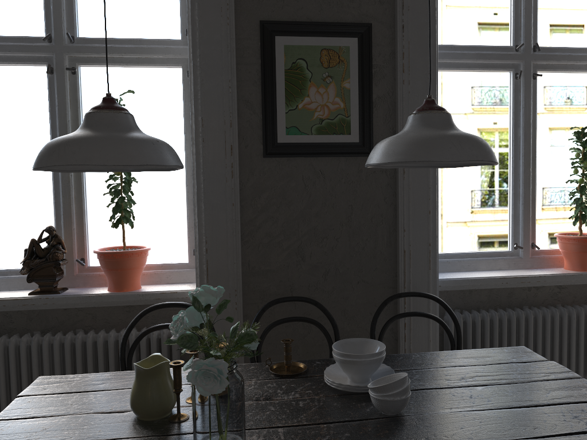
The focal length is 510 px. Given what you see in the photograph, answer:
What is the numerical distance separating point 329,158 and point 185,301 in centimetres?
100

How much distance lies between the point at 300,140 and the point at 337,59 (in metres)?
0.41

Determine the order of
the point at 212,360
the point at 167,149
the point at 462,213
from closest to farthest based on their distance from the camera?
the point at 212,360 < the point at 167,149 < the point at 462,213

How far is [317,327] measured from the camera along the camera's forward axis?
243 centimetres

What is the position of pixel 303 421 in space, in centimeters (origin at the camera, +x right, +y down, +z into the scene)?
(-3, 58, 145)

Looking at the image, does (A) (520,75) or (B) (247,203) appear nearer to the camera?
(B) (247,203)

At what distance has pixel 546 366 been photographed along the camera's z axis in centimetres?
186

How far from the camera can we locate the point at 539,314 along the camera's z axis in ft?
8.87

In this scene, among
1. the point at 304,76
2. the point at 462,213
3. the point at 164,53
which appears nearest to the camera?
the point at 304,76

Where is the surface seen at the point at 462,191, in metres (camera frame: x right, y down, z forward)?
(1.93, -0.37, 6.64)

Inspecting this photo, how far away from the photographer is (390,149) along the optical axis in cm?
138

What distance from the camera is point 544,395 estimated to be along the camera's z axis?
160 centimetres

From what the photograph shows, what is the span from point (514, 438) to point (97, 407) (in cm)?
122

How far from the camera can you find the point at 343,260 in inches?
95.5

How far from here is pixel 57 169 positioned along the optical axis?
1424 mm

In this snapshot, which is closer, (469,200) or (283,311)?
(283,311)

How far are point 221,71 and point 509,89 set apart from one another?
168cm

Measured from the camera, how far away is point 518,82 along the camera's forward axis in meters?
2.90

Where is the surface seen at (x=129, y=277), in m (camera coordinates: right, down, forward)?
(-0.91, 0.28, 2.48)

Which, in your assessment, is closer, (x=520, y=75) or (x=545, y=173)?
(x=520, y=75)

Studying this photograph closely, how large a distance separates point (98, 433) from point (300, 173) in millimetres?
1371

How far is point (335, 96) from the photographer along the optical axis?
237 cm

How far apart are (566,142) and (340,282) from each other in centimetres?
559
